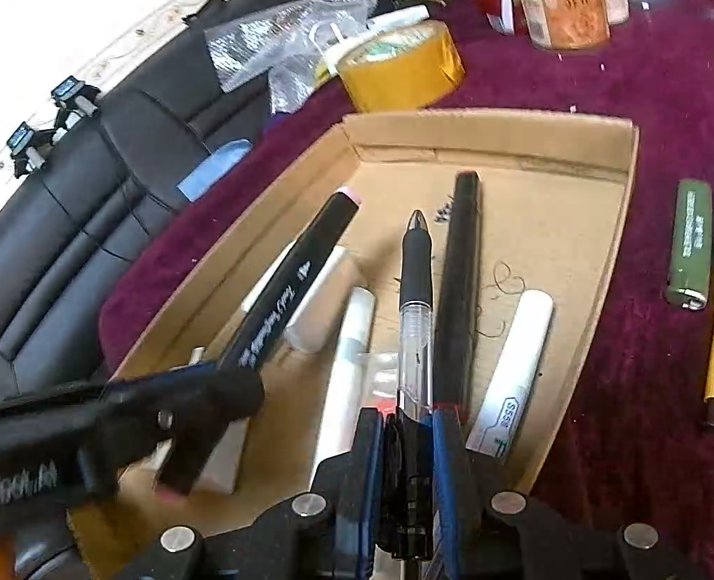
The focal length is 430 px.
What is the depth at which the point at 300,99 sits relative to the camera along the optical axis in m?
1.11

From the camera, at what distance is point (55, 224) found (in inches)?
35.96

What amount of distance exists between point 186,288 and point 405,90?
0.23 meters

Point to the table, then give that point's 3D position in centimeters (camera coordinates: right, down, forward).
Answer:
(656, 466), at (10.7, 6.4, 11.9)

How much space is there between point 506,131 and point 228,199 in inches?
9.97

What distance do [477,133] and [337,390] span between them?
167 millimetres

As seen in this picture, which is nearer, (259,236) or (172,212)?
(259,236)

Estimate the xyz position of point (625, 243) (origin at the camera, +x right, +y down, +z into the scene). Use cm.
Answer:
(13.1, -2.4, 18.1)

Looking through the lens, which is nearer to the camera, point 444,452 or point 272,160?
point 444,452

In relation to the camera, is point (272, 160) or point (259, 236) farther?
point (272, 160)

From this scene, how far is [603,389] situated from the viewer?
14.7cm

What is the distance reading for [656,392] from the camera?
135 mm

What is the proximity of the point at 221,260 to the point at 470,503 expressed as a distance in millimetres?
215

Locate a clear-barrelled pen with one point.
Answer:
(414, 325)

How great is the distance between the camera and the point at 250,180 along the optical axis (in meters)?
0.38

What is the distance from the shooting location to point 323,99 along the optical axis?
1.393ft

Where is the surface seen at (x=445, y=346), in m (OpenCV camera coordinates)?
(0.033, 0.021, 0.158)

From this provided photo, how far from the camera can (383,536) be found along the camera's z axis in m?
0.10

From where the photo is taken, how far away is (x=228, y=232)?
25.5 centimetres
